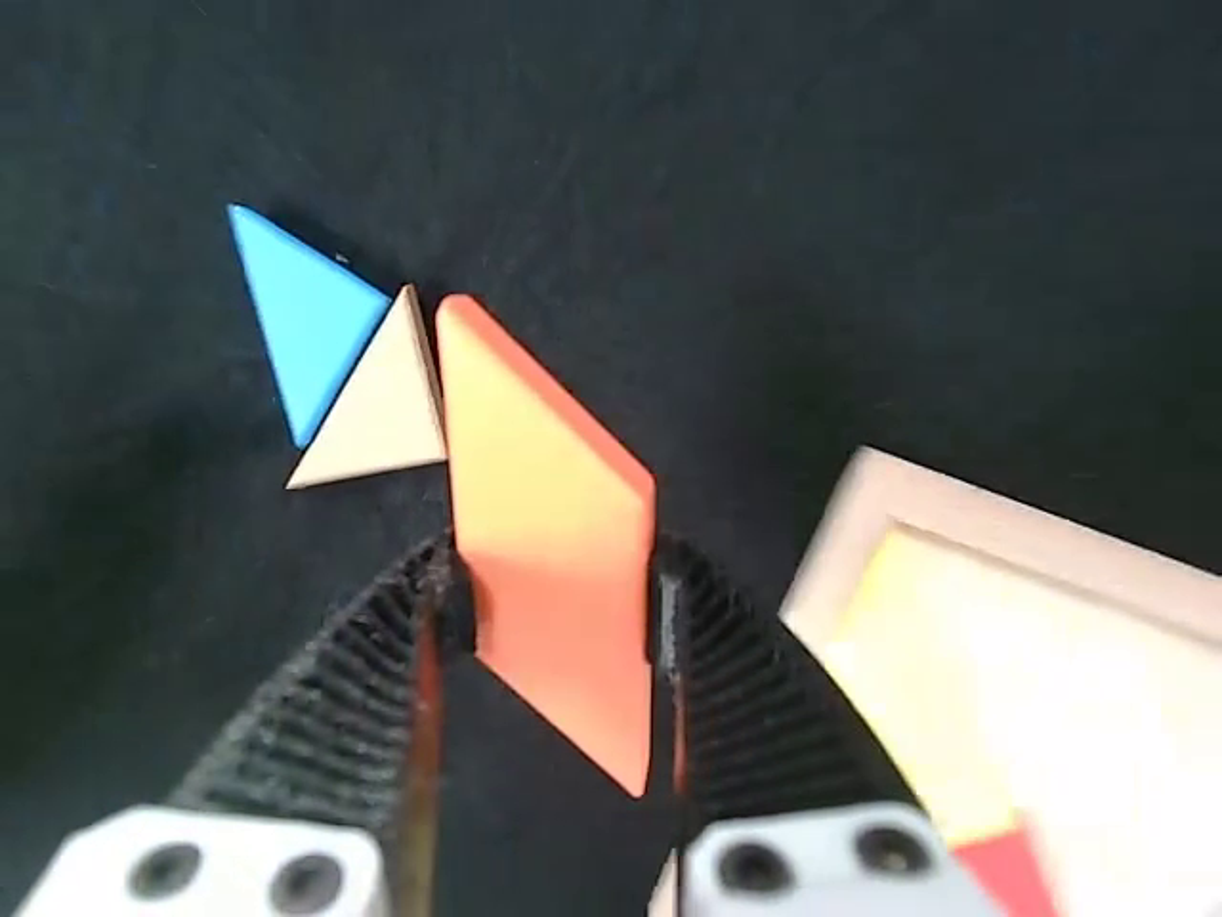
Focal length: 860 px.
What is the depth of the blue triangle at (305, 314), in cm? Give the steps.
Real size ≈ 2.7 cm
Edge pixels: (262, 327), (381, 293)
Apparent size = √((381 - 262)² + (327 - 293)²) = 124 px
Depth = focal length · real size / apparent size = 860 · 2.7 / 124 = 18.7 cm
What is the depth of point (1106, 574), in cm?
17.9
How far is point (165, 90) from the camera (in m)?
0.182
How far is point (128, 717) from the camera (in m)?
0.211
